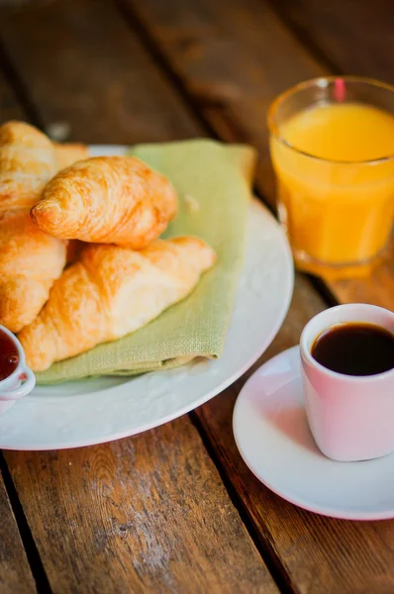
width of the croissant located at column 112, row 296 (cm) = 5
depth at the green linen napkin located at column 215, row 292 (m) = 0.62
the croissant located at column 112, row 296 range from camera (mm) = 598
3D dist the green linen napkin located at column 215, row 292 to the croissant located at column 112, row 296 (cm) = 6
